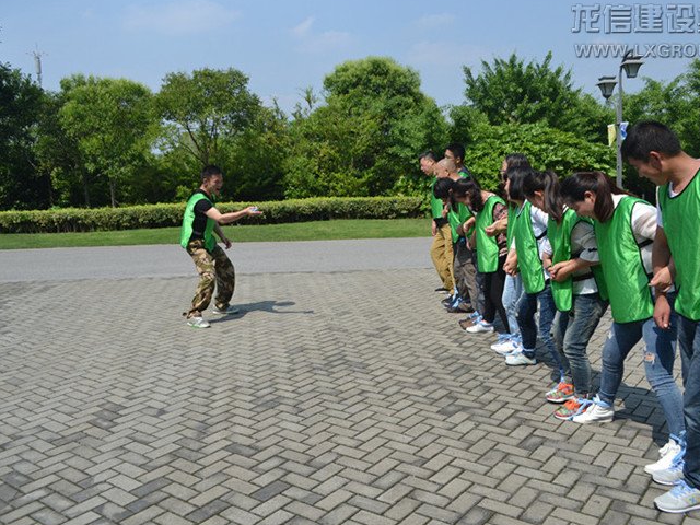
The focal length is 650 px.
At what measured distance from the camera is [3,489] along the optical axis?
12.5ft

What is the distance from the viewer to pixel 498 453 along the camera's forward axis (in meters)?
4.00

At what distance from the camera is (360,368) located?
606 centimetres

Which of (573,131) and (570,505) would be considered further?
(573,131)

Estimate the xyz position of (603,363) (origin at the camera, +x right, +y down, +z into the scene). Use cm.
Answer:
(161, 64, 412)

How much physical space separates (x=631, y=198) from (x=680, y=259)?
2.61 feet

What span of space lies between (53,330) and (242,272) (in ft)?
16.5

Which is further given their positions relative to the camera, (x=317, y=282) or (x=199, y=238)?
(x=317, y=282)

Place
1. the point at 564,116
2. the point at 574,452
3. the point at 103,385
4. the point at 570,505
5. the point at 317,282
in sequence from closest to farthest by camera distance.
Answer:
the point at 570,505 < the point at 574,452 < the point at 103,385 < the point at 317,282 < the point at 564,116

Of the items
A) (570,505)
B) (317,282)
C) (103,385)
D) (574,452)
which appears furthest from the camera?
(317,282)

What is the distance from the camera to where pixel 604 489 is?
11.4ft

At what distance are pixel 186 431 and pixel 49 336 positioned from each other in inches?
162

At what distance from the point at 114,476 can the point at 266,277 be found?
8491 mm

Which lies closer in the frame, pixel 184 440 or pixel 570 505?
pixel 570 505

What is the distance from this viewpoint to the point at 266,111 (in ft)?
102

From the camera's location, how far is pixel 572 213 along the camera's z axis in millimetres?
4330

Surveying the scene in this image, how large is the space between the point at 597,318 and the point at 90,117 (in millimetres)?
30702

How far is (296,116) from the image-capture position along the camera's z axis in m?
32.3

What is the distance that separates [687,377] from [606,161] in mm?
24877

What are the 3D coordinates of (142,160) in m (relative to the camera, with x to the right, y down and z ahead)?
(-9.90, -4.88, 31.20)

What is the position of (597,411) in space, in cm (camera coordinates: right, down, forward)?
(168, 101, 438)

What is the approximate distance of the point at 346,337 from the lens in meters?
7.34

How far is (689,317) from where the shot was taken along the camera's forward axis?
310 centimetres
